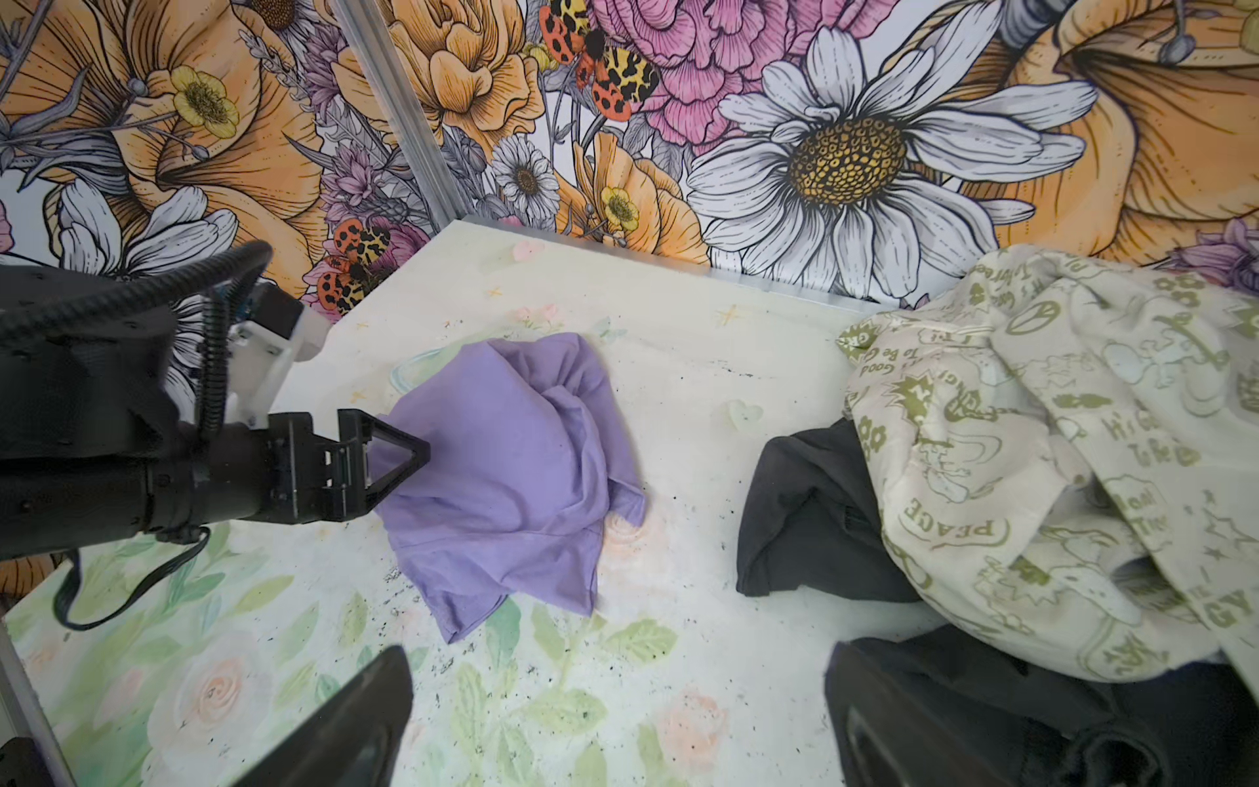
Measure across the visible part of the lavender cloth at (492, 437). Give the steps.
True span ≈ 21.7 cm
Edges: (467, 346), (536, 598)
Span in the image = √((536 − 467)² + (598 − 346)²) = 261 px
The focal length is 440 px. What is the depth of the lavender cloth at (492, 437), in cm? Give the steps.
Depth = focal length × true span / span in the image = 440 × 21.7 / 261 = 36.6 cm
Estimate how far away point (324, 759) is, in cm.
6.5
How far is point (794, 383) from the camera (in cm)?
44.7
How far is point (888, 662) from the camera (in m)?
0.276
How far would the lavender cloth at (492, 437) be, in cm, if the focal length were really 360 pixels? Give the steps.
Depth = focal length × true span / span in the image = 360 × 21.7 / 261 = 29.9 cm
